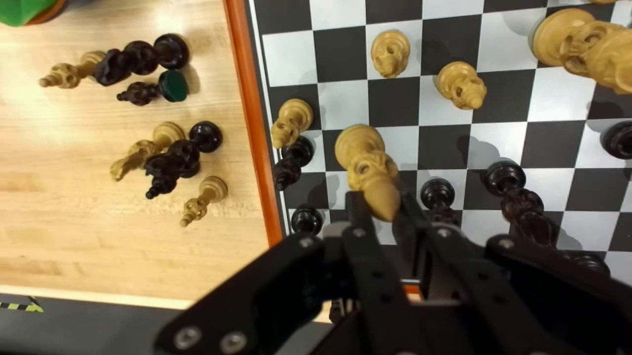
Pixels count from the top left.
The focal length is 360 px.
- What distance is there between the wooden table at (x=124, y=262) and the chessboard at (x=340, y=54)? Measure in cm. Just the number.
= 37.5
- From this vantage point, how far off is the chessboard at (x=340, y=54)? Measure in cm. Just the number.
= 27.8
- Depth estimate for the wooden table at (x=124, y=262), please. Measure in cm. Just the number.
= 45.7
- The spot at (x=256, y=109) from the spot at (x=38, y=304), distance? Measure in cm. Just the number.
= 272.5
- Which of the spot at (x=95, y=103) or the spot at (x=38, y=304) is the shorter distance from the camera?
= spot at (x=95, y=103)
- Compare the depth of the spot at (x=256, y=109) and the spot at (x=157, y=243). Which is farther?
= spot at (x=157, y=243)
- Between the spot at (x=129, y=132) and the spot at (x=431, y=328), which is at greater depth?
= spot at (x=129, y=132)
